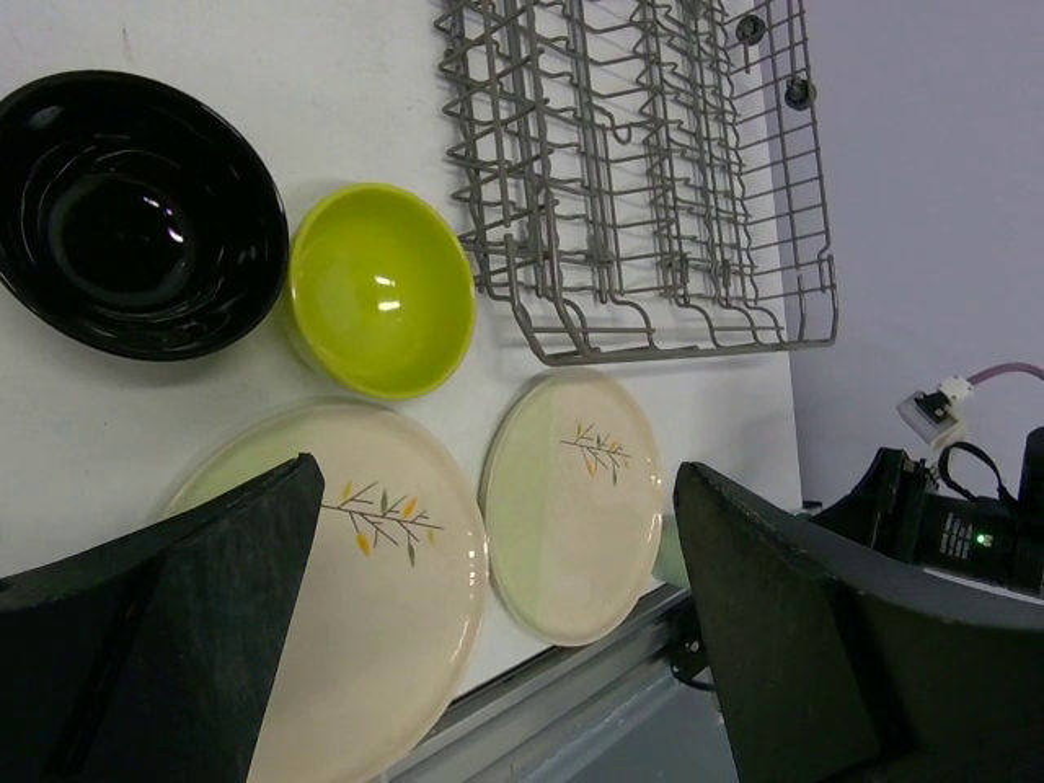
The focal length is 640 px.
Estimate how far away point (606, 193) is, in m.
0.552
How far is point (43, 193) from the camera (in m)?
0.254
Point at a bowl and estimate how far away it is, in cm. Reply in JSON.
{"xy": [147, 243], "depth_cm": 28.9}
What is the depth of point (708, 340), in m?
0.670
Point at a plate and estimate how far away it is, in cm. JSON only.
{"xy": [382, 632], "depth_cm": 37.5}
